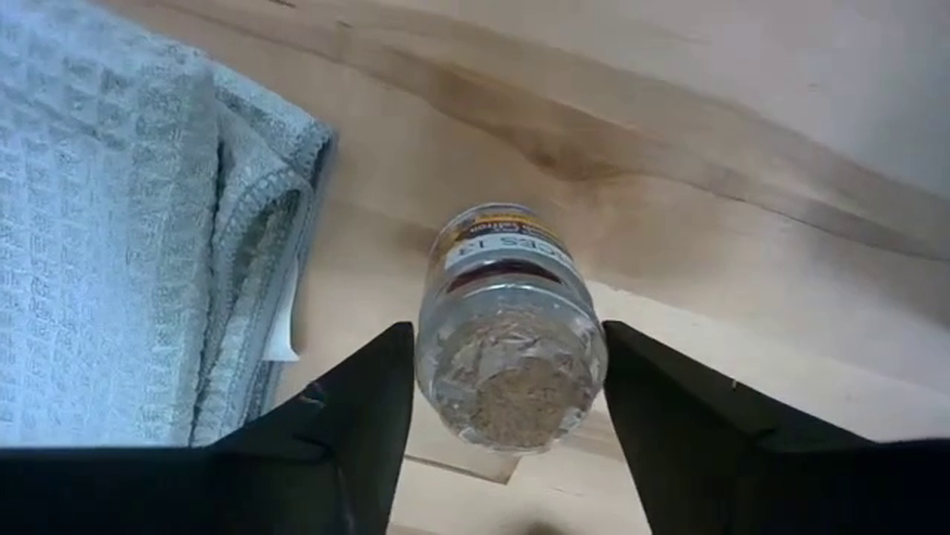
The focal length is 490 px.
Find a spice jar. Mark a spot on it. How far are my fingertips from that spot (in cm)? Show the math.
Where the fingertips would meet: at (519, 348), depth: about 10.9 cm
Spice jar: at (509, 344), depth: about 9.0 cm
Forward = object depth - fingertip depth = 9.0 - 10.9 = -1.9 cm
Right of the fingertips: about -0.4 cm
Down from the fingertips: about -0.4 cm
Total distance = sqrt(forward^2 + right^2 + down^2) = sqrt((-1.9)^2 + (-0.4)^2 + (-0.4)^2) = 2.0 cm
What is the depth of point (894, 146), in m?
0.131
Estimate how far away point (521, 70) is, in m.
0.124
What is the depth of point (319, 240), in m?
0.142
